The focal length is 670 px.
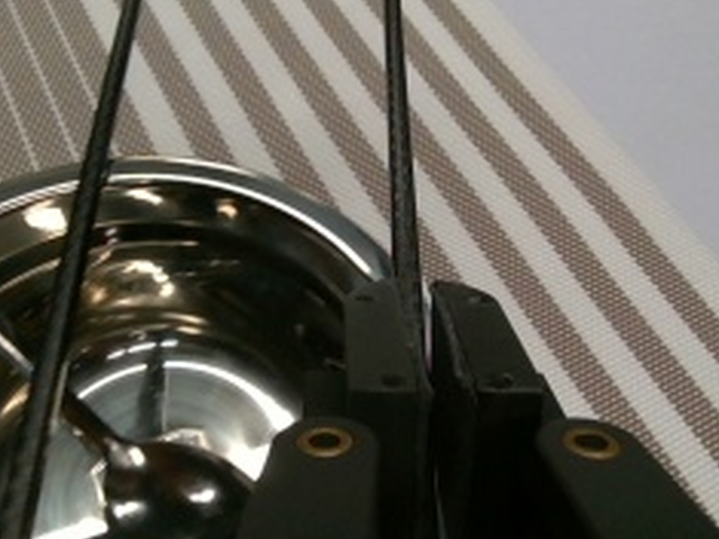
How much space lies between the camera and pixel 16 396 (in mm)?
162

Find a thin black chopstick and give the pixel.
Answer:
(393, 148)

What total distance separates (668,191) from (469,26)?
0.334 ft

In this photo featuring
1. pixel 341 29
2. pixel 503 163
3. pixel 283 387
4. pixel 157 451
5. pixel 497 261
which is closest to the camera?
pixel 157 451

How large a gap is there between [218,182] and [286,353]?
0.047 metres

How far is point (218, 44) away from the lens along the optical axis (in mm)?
255

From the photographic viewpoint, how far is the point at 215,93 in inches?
9.53

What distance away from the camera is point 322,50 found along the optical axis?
0.257m

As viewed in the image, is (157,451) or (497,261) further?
(497,261)

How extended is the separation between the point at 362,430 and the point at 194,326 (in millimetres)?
114

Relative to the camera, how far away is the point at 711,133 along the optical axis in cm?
25.3

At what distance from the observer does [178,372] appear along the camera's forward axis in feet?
0.586

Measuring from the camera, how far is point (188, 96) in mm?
240

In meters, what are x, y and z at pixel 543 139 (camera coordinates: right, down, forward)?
(0.067, -0.047, 0.243)

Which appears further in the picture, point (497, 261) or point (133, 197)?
point (497, 261)

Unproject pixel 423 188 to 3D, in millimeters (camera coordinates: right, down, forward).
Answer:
(22, -27, 228)

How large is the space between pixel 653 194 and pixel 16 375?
0.682 feet

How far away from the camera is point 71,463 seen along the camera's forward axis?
0.536ft
